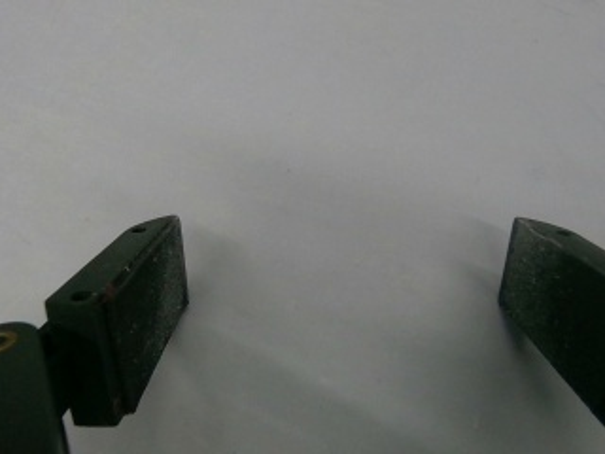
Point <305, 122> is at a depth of 6 inches.
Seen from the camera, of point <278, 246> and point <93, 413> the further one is point <278, 246>.
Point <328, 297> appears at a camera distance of 5 inches.
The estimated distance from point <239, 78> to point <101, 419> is 5 inches.
